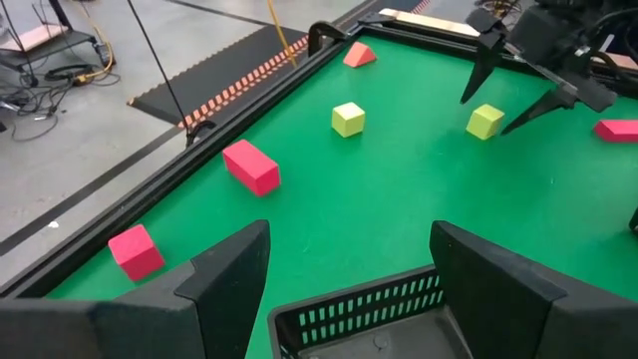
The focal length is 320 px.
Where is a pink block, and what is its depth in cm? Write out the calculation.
Pixel: (134, 249)
Opposite edges: (123, 232), (148, 274)
Size in the image = sqrt((148 - 123)**2 + (274 - 232)**2) = 49 px
Actual size ~ 4.2 cm
Distance = focal length * actual size / size in the image = 320 * 4.2 / 49 = 27.4 cm
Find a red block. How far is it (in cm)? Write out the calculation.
Pixel: (251, 166)
Opposite edges: (228, 147), (275, 187)
Size in the image = sqrt((275 - 228)**2 + (187 - 147)**2) = 62 px
Actual size ~ 7.0 cm
Distance = focal length * actual size / size in the image = 320 * 7.0 / 62 = 36.1 cm
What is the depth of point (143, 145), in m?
1.720
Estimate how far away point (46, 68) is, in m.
2.195
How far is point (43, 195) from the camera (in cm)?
147.4
